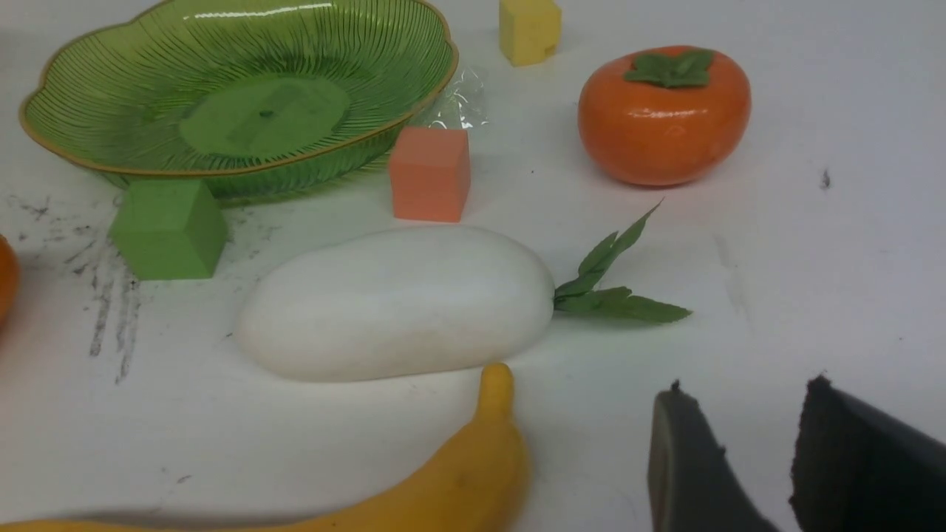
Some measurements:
Input: What width must the gripper clear to close on the persimmon at (665,104) in mm?
Output: 85 millimeters
Input: What is the true 3D distance from the radish at (429,298) to the persimmon at (665,104) in mm?
Output: 157 millimeters
Input: Which is nearer to us in this shot, the radish or the persimmon at (665,104)?
Output: the radish
